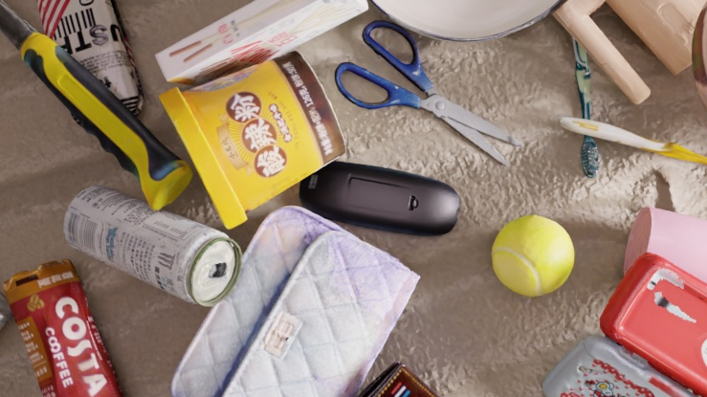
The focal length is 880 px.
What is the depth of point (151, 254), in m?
0.661
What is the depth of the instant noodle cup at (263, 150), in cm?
70.0
